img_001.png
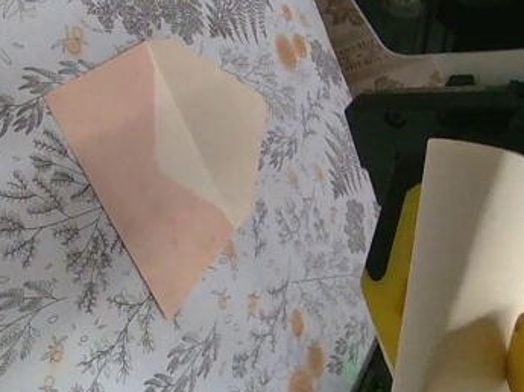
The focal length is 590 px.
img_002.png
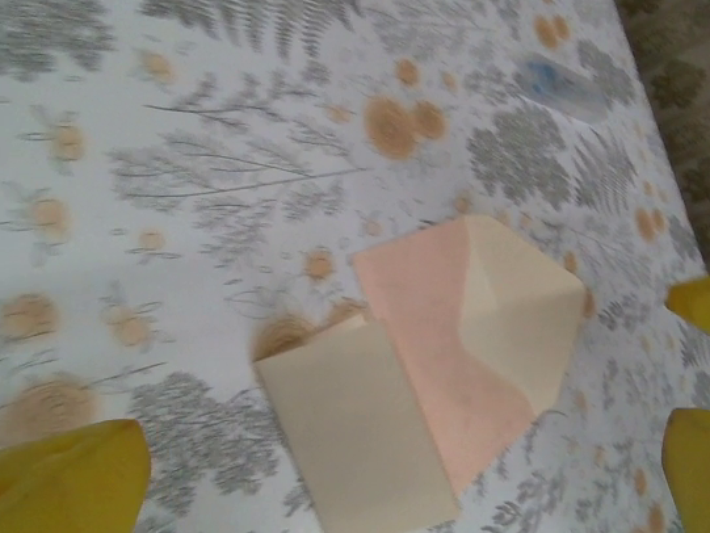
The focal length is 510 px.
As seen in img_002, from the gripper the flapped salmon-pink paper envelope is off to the right.
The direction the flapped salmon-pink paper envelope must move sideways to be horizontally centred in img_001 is right.
